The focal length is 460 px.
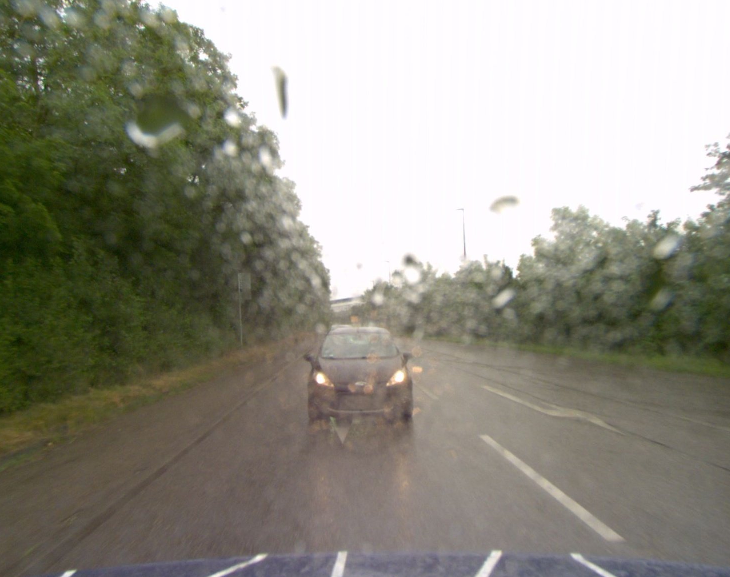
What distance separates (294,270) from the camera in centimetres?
3990

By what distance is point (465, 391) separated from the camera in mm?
10623

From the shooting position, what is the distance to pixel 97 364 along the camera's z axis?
9444mm

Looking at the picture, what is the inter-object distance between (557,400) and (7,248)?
12.0 m

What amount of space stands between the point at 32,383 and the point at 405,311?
57.9m

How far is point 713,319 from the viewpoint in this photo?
15216 mm

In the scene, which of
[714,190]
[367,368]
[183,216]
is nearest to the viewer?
[367,368]

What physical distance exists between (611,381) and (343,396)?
26.1 ft

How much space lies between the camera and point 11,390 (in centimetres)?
720

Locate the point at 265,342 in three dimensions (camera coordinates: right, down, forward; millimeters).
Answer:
(-6314, 3447, 27976)

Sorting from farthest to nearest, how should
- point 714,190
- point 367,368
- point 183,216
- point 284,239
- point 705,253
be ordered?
point 284,239, point 705,253, point 183,216, point 714,190, point 367,368

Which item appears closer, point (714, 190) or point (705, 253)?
point (714, 190)

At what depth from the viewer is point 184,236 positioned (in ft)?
50.1

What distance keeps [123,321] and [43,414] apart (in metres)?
3.04

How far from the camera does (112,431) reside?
7.54m

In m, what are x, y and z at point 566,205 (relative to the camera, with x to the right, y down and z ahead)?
(10.25, -4.14, 24.45)

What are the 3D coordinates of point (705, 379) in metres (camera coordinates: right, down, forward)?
(8.44, 2.31, 11.65)

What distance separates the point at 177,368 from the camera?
13.4 m

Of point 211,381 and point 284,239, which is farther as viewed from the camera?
point 284,239

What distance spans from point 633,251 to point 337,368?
14969 millimetres

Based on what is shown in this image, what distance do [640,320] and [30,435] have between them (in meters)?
22.3

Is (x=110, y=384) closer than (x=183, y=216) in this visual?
Yes

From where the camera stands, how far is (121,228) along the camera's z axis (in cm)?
1270
